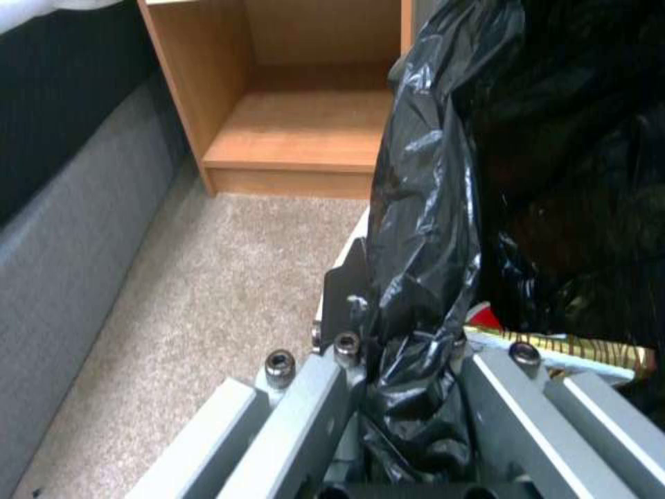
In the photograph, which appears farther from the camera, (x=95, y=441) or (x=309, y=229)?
(x=309, y=229)

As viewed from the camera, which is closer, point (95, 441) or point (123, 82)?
point (95, 441)

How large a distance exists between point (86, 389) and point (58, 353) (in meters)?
0.051

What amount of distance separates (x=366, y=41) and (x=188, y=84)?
1.235ft

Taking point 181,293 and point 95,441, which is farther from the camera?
point 181,293

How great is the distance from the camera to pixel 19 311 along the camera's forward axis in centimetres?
38.7

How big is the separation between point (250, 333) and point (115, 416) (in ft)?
0.616

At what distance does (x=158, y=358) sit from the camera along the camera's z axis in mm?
475

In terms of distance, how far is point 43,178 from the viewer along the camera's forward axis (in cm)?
41.4

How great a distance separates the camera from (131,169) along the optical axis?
561 mm

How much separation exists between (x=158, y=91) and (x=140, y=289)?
0.274 m

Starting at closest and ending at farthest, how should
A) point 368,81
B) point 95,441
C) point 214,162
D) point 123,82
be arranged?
point 95,441, point 123,82, point 214,162, point 368,81

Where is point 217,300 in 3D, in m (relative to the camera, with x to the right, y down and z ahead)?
(-0.176, 0.053, 0.519)

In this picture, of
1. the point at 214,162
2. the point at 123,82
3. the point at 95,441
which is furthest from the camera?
the point at 214,162

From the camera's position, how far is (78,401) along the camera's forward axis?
0.454 m

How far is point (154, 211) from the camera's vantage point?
62.7 cm

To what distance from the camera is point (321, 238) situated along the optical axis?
562 millimetres

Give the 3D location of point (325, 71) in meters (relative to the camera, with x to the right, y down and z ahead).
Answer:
(-0.015, -0.305, 0.749)

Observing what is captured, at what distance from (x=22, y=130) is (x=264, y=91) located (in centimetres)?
43.4

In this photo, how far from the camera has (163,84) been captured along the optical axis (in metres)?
0.621

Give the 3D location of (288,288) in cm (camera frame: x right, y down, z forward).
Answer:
(-6.6, 3.9, 51.3)

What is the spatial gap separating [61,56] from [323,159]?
1.227 feet

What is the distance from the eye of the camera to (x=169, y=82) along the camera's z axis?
1.754 feet
